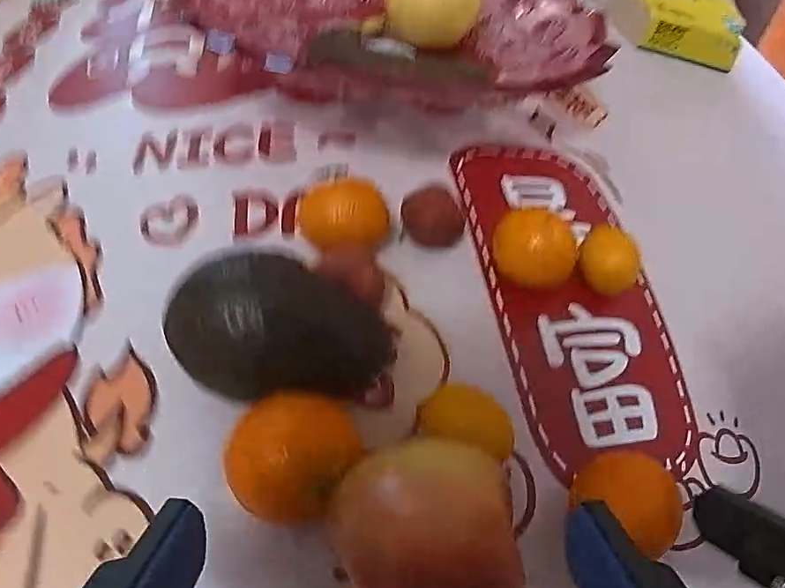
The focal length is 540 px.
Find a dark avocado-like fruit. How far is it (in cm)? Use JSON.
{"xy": [251, 326], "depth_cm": 17.2}
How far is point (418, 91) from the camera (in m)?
0.210
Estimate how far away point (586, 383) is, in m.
0.230
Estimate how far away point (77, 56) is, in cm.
31.6
